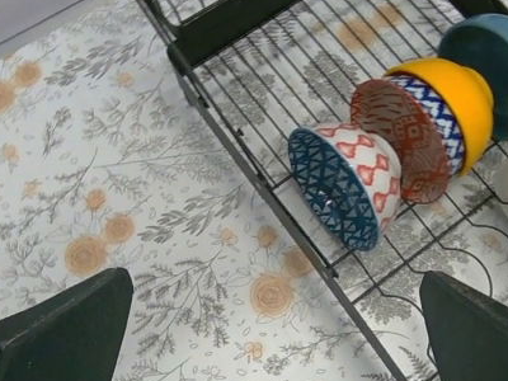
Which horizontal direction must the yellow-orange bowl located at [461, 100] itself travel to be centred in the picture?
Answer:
Left
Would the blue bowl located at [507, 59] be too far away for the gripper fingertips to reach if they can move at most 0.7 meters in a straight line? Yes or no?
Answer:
No
